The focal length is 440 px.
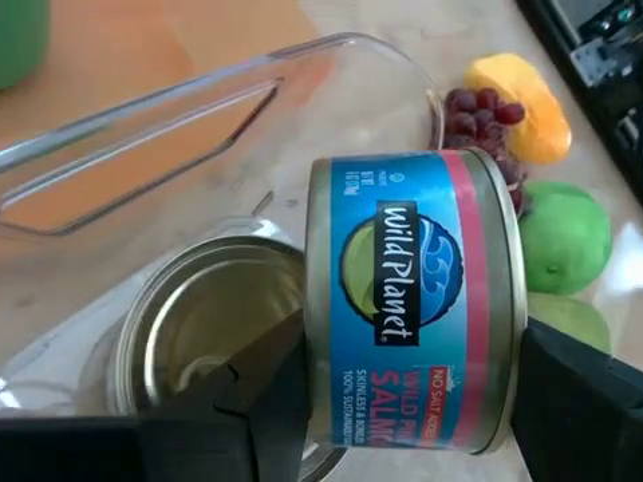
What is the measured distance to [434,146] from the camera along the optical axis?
0.923 feet

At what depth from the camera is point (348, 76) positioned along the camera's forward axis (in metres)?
0.261

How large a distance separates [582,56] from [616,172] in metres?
0.124

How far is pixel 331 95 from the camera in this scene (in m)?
0.248

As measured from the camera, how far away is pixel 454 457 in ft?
0.698

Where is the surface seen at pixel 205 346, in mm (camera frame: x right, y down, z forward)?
(-32, 29, 123)

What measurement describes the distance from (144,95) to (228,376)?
155mm

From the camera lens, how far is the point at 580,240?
238 millimetres

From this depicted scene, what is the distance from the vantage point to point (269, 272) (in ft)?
0.423

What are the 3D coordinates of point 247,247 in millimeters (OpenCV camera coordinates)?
(-22, 2, 130)

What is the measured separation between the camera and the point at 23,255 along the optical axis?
0.497 feet

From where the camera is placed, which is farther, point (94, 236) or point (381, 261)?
point (94, 236)

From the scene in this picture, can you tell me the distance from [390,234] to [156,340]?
76 millimetres

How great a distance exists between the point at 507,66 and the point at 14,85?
0.296 metres

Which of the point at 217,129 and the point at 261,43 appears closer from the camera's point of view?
the point at 217,129

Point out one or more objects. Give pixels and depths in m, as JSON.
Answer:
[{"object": "blue-labelled salmon can", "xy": [410, 295], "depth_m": 0.081}]

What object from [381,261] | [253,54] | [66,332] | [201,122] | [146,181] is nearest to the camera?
[381,261]

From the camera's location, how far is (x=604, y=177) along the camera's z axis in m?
0.410
